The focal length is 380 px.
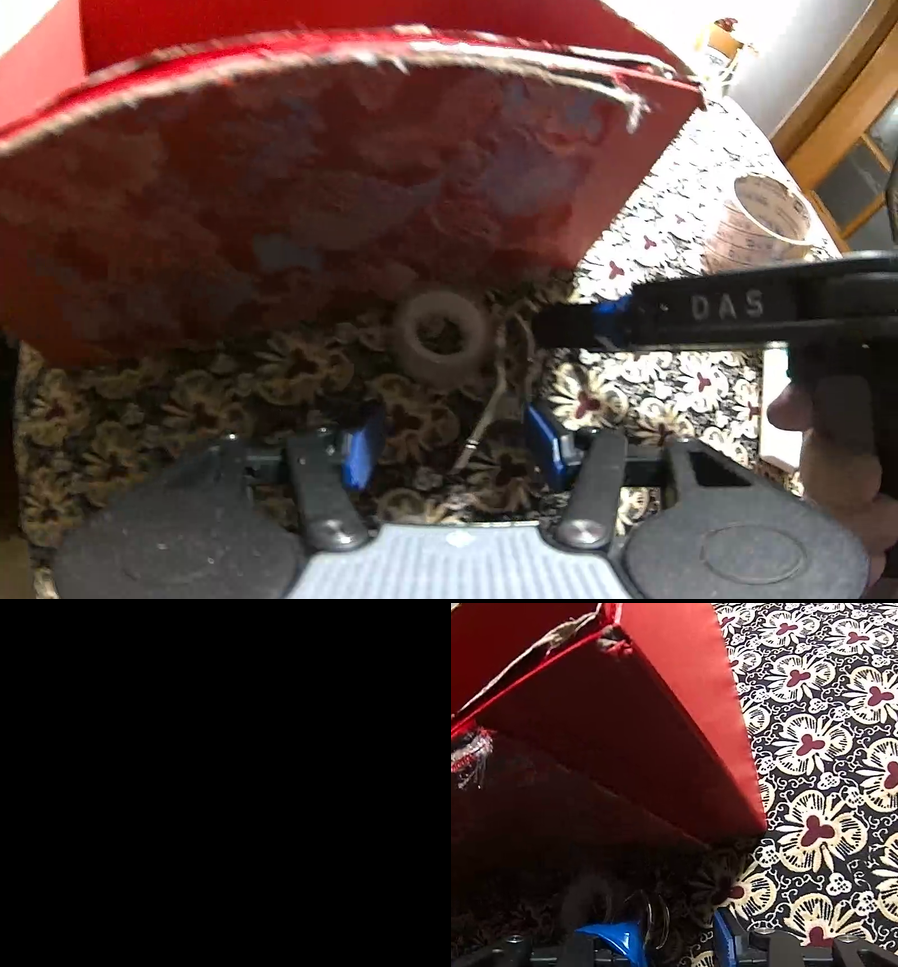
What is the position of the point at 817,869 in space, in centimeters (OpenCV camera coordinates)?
(6.2, 3.5, 15.4)

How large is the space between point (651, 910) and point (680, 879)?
21 millimetres

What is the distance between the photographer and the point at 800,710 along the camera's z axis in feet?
0.650

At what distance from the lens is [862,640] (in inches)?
7.84

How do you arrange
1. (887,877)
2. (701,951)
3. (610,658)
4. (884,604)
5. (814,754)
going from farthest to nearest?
1. (884,604)
2. (814,754)
3. (701,951)
4. (887,877)
5. (610,658)

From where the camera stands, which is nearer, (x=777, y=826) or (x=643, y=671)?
(x=643, y=671)

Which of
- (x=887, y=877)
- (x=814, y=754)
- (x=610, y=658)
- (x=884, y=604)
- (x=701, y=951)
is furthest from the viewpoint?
(x=884, y=604)

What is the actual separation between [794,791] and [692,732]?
0.275 feet

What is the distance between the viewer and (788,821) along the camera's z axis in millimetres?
171

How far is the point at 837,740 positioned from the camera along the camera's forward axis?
17.8 cm

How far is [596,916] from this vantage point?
0.180 metres

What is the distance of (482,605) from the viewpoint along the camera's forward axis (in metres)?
0.241

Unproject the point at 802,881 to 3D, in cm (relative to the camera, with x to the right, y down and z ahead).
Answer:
(5.5, 4.1, 15.4)

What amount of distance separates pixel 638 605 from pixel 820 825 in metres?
0.120

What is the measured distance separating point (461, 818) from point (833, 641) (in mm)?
222

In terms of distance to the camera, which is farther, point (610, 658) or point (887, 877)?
point (887, 877)

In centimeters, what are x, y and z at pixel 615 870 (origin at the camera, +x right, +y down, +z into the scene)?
(-3.1, 4.5, 19.5)

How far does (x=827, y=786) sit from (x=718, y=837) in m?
0.057

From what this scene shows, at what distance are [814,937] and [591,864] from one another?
0.385 ft

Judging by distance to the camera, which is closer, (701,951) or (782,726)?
(701,951)

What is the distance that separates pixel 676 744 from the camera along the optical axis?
4.61 inches

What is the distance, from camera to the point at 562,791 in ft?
0.431

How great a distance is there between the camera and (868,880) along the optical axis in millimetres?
141
